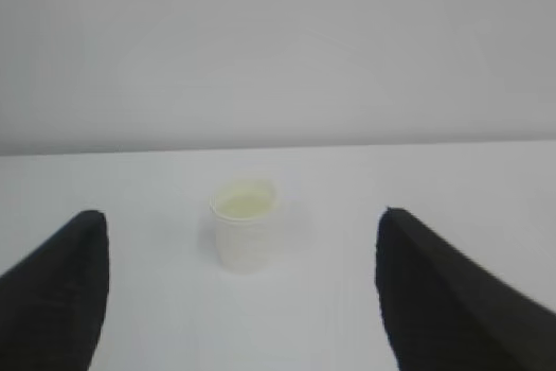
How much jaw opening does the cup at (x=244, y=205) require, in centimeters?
5.2 centimeters
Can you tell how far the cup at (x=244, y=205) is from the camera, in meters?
0.562 meters
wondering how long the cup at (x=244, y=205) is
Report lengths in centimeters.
9.6 centimeters
